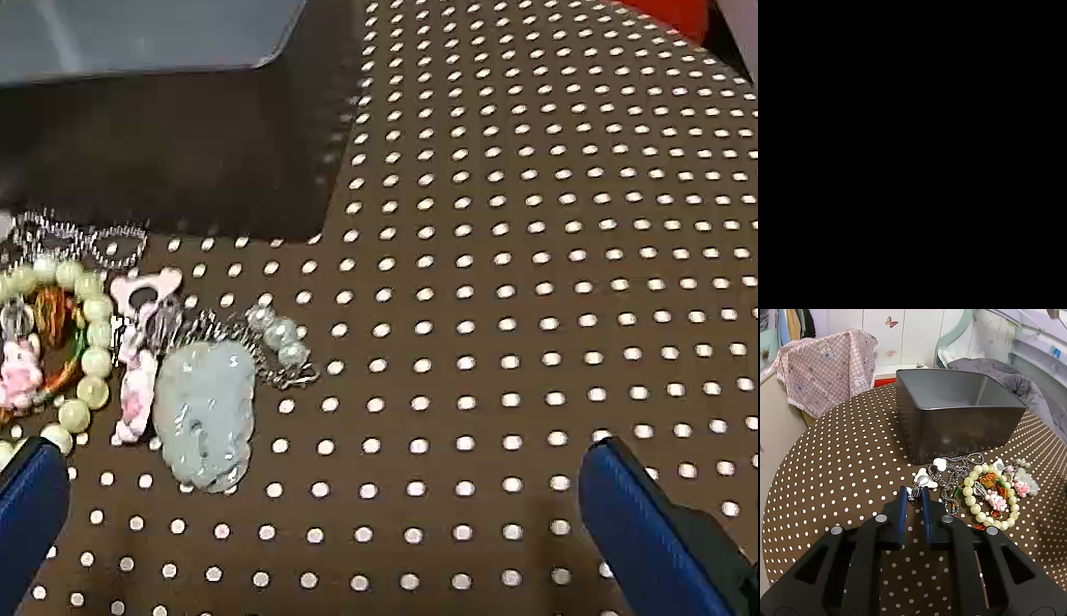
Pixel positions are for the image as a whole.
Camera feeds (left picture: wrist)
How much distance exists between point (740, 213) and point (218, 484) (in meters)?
0.19

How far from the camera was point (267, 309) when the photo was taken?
181 millimetres

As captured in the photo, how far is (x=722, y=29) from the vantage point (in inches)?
48.81

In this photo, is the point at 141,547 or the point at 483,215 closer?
the point at 141,547

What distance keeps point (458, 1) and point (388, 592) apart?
255 mm

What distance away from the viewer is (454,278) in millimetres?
190

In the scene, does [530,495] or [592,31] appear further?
[592,31]

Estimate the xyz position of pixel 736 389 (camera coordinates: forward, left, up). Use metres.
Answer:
(0.161, -0.102, -0.024)

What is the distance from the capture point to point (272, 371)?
17.6cm

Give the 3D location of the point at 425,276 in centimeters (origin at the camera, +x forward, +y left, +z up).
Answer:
(19.1, -1.4, 1.0)

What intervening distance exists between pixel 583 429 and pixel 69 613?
140mm

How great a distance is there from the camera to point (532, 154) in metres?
0.22

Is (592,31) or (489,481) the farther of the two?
(592,31)

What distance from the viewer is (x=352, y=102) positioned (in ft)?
0.76

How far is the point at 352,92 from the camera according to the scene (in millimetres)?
232

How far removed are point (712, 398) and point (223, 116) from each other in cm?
15.5

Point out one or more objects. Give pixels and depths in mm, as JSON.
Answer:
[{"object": "dark grey box", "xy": [159, 110], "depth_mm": 163}, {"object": "jade pendant", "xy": [207, 410], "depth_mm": 163}, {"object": "round table", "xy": [532, 265], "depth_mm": 191}]

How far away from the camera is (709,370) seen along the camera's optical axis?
0.17 m
